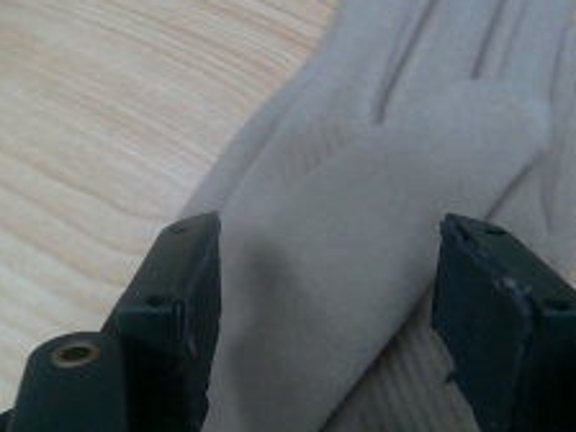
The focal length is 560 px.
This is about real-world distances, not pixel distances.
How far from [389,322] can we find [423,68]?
60 millimetres

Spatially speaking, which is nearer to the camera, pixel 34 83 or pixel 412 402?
pixel 412 402

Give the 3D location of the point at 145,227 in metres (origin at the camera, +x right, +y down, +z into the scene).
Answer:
(-0.036, 0.003, 0.140)

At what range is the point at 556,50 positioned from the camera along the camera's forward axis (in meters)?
0.125

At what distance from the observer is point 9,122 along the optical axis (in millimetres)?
164

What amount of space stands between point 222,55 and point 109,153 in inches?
1.75

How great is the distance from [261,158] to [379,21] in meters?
0.046

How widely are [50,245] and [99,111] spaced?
0.143 feet

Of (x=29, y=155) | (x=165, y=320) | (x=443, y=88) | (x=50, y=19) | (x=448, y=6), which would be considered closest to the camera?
(x=165, y=320)

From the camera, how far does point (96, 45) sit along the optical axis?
0.577 ft

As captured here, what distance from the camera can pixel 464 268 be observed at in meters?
0.081

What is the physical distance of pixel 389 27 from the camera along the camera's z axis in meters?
0.137

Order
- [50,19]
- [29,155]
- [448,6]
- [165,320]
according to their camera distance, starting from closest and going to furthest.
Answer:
[165,320], [448,6], [29,155], [50,19]

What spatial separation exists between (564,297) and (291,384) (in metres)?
0.045

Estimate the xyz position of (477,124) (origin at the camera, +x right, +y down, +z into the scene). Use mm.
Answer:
(35, -17, 105)

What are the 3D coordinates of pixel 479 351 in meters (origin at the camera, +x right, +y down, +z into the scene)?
(0.026, 0.019, 0.077)

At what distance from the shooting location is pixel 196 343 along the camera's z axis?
2.89 inches

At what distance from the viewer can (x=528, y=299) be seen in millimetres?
68

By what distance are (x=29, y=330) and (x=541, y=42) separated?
0.439 feet

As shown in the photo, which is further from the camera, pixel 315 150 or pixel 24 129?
pixel 24 129

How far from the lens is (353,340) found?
0.094 m

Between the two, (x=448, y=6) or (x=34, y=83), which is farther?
(x=34, y=83)

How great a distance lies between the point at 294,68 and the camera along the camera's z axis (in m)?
0.161
